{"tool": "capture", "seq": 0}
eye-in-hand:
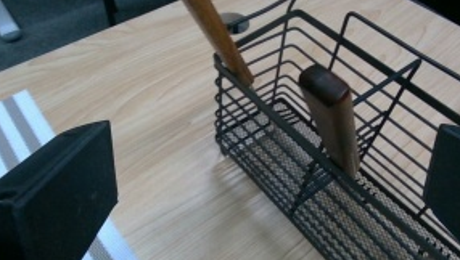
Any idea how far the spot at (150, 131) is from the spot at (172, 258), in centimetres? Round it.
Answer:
13
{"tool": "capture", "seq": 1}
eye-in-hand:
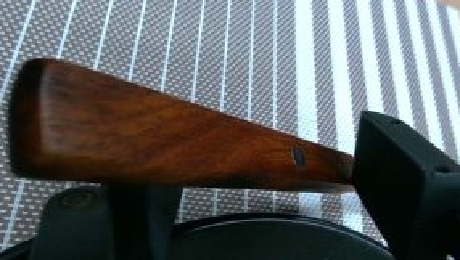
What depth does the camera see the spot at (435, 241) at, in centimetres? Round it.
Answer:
8
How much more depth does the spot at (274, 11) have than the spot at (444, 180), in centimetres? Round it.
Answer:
11
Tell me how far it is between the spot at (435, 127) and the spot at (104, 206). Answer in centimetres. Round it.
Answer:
20
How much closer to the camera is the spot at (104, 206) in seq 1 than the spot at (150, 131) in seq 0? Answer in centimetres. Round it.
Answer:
28
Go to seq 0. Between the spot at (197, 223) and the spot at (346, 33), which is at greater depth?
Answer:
spot at (346, 33)
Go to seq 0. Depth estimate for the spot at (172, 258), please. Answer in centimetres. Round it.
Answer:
27
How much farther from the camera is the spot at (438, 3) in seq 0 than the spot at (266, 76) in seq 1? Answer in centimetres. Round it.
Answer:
111
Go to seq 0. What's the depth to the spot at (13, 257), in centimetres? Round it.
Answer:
6
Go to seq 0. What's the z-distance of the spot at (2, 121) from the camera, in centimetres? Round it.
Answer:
35
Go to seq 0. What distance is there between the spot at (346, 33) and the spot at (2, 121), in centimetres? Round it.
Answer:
41
